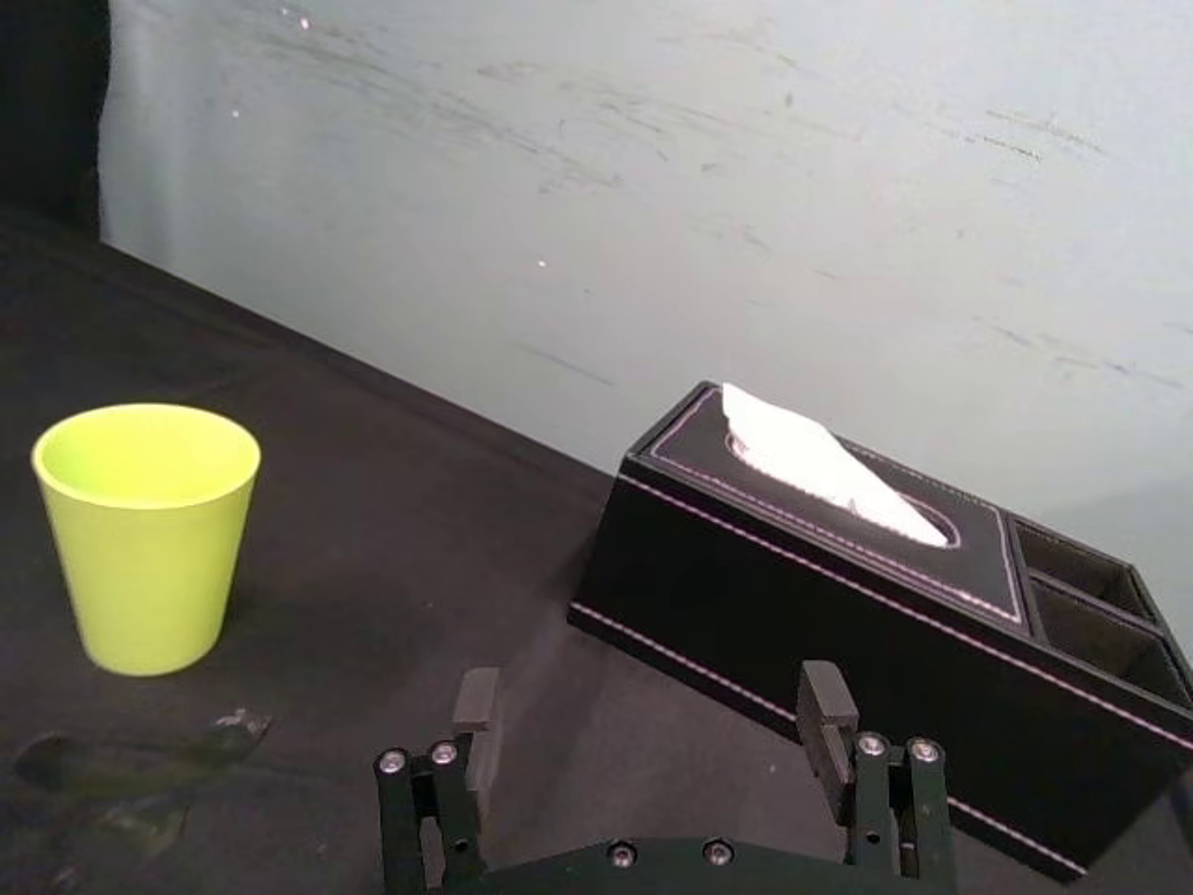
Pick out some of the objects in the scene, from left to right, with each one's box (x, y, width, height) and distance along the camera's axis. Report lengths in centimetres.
1. yellow-green plastic cup: [32, 405, 229, 270], 21.7 cm
2. black leather tissue box: [569, 384, 624, 496], 27.0 cm
3. white tissue: [723, 382, 224, 164], 33.4 cm

